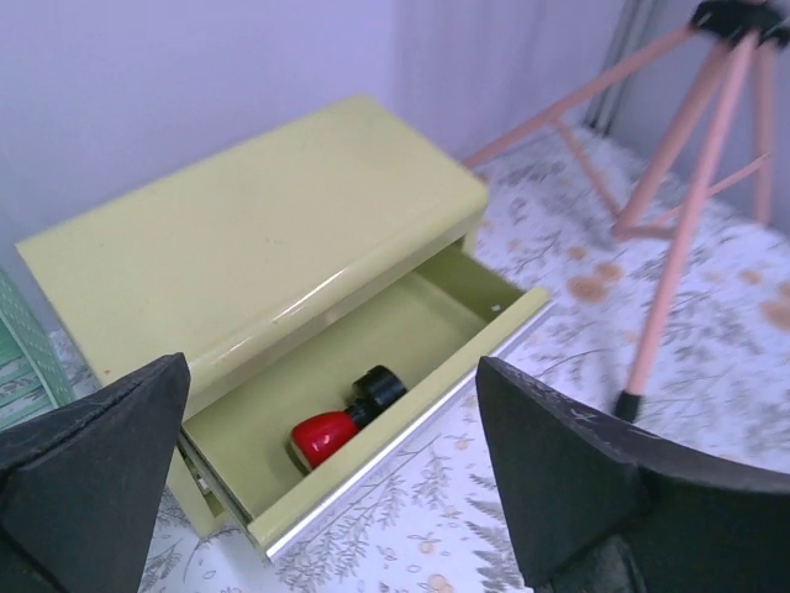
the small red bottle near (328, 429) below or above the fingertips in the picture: below
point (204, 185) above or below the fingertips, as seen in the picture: above
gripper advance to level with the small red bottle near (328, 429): 6.6 cm
